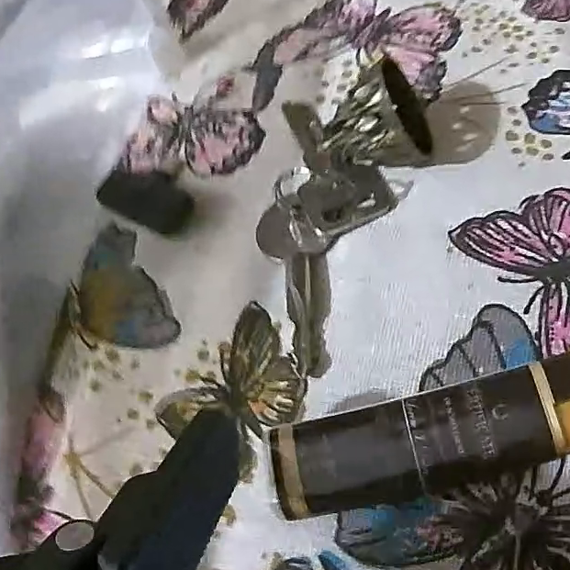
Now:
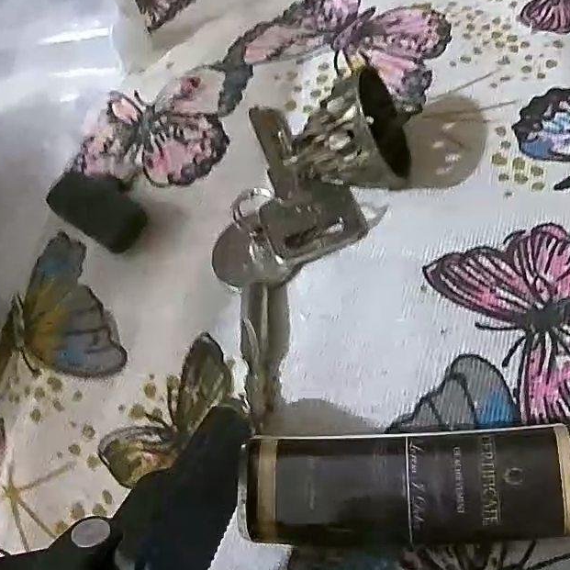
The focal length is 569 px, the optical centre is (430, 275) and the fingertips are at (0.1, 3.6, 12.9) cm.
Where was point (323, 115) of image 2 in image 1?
[351, 102]
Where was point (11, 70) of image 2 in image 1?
[50, 82]
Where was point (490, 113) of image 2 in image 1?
[502, 96]
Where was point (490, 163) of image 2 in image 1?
[504, 140]
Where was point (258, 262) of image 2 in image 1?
[297, 237]
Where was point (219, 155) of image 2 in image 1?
[257, 146]
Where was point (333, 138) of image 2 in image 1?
[362, 121]
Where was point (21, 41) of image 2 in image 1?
[58, 55]
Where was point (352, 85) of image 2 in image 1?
[376, 74]
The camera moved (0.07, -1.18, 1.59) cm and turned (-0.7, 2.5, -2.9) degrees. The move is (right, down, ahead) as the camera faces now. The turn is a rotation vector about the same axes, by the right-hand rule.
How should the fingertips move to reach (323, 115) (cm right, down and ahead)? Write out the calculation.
Same point in image 1: (351, 102)
Lens distortion: small
Without the rotation = (351, 102) rotated by (0.7, -2.5, 2.9) degrees = (334, 89)
Parallax in y = 89 - 115 = -26 px
Pixels from centre = 89 - 275 = -186 px
Depth = (focal length * move down - pixels from centre * move ahead) / parallax = (569 * (-1.18) - (-186) * 1.59) / (-26) = (-671.42 - (-295.74)) / (-26) = -375.68 / (-26) = 14.4 cm
Right of the camera ~ -2.8 cm
Down from the camera ~ -4.2 cm
Offset = (right, down, depth) - fingertips = (-2.8, -4.2, 14.4) - (0.1, 3.6, 12.9) = (-2.9, -7.8, 1.5) cm
Is that point where the fingertips would close? no
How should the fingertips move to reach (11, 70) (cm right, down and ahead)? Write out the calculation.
Same point in image 1: (50, 82)
Lens distortion: too large to triangulate
Depth ~ 19.4 cm
Right of the camera ~ -19.1 cm
Down from the camera ~ -9.4 cm
Offset = (right, down, depth) - fingertips = (-19.1, -9.4, 19.4) - (0.1, 3.6, 12.9) = (-19.2, -13.0, 6.5) cm
Is that point where the fingertips would close? no
